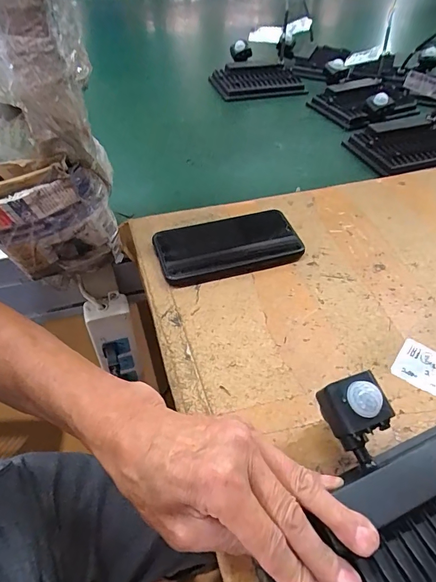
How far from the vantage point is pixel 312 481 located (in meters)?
0.225

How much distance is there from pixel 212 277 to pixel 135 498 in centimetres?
22.4

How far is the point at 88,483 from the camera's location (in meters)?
0.462

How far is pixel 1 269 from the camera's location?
0.475 meters

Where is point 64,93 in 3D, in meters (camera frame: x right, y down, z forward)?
(-0.127, -0.163, 0.316)

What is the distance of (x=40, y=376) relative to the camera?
0.927 ft

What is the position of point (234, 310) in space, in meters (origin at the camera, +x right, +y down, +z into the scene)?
(0.016, 0.019, 0.376)

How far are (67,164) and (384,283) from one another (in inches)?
13.20

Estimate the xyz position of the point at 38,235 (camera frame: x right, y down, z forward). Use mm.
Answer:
(-178, -55, 380)

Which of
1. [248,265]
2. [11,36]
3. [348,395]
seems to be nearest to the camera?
[348,395]

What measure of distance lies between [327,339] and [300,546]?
0.184 m

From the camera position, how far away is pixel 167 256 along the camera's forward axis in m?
0.412

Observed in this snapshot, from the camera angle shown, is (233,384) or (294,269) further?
(294,269)

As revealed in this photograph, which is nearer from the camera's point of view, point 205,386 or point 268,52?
point 205,386

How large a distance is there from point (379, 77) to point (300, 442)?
33.50 inches

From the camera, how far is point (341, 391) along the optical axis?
0.834 feet

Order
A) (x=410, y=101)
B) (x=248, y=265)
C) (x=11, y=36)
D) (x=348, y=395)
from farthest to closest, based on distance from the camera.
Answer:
(x=410, y=101), (x=248, y=265), (x=11, y=36), (x=348, y=395)

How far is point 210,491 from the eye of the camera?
7.91 inches

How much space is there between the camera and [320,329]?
36.3cm

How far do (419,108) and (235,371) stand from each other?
26.57 inches

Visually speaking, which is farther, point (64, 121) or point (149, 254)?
point (149, 254)

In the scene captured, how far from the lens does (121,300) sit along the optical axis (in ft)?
1.641

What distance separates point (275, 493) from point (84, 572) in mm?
335
